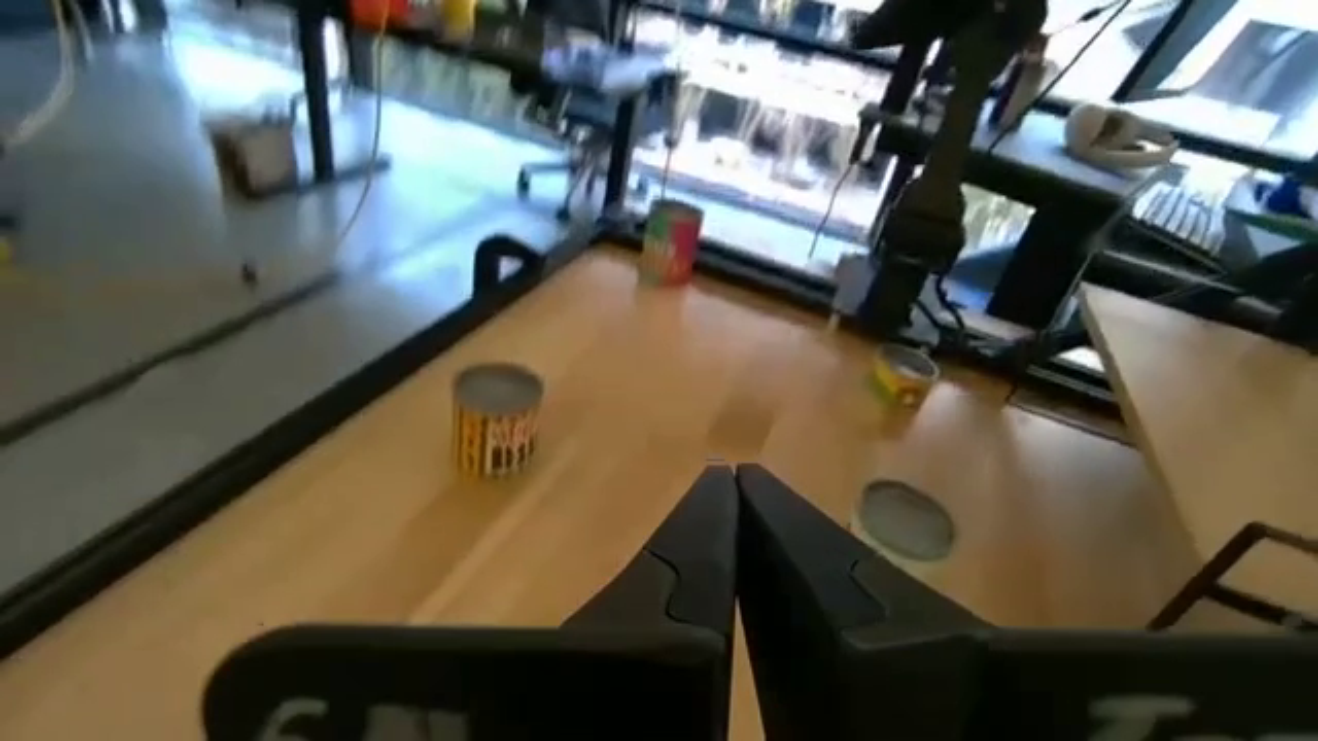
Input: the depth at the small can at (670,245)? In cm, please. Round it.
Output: 77 cm
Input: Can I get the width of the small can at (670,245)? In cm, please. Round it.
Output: 6 cm
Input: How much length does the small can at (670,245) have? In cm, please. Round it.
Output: 9 cm
